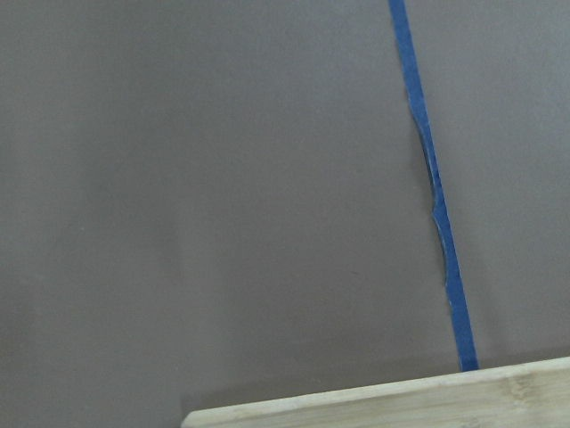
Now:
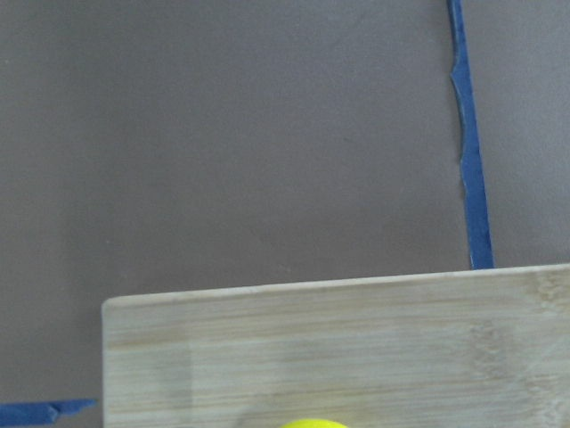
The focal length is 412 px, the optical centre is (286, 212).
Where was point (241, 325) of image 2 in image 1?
out of view
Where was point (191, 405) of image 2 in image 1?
out of view
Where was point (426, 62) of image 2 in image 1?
[412, 205]
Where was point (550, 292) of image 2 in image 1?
[520, 393]
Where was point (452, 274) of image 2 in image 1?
[445, 383]
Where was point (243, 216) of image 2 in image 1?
[279, 340]
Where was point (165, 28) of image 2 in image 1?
[204, 191]
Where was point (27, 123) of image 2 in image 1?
[103, 277]
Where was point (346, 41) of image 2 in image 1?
[348, 192]
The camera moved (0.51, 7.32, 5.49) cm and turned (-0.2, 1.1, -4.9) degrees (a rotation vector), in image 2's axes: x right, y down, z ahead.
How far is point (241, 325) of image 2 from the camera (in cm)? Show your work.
Same point in image 1: out of view, so can't triangulate
Depth by eye: about 17.0 cm
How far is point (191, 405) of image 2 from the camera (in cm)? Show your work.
Same point in image 1: out of view, so can't triangulate
Depth by eye: about 16.6 cm
